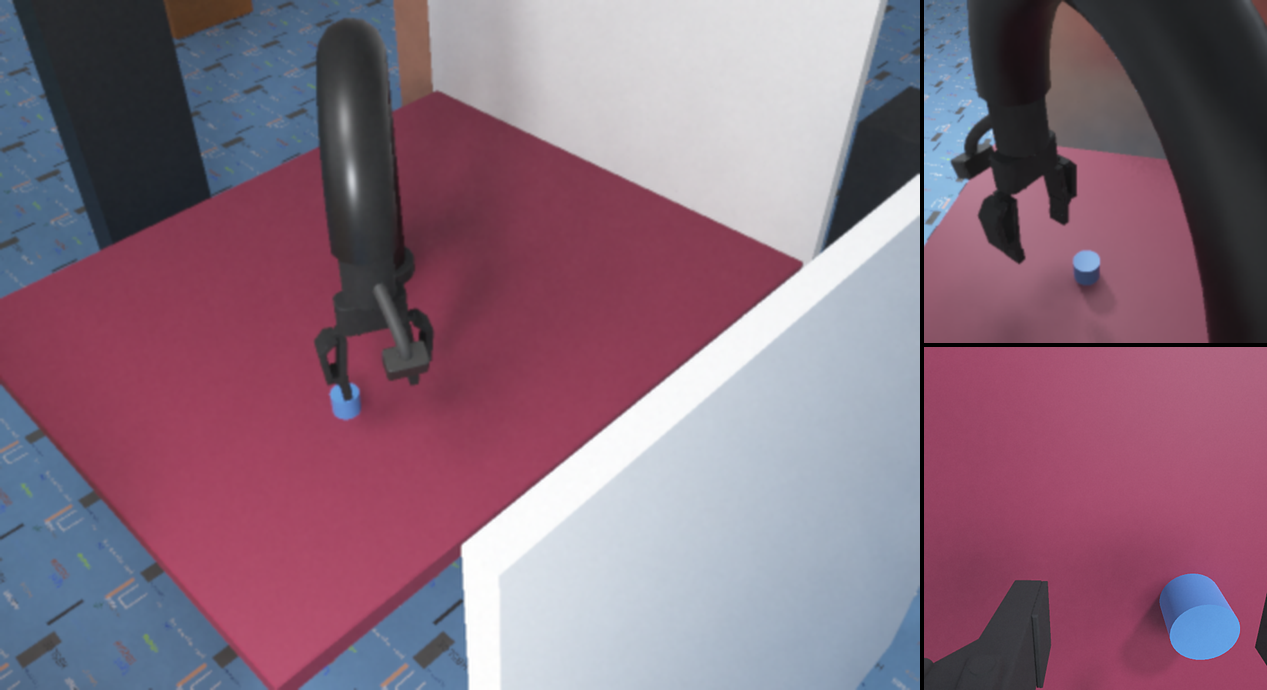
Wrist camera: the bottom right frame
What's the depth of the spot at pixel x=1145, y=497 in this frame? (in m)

0.155m.

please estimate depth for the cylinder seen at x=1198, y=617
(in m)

0.149m.

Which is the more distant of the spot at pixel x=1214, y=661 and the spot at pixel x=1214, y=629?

The spot at pixel x=1214, y=661.

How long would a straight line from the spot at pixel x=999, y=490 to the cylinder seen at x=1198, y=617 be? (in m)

0.113m.

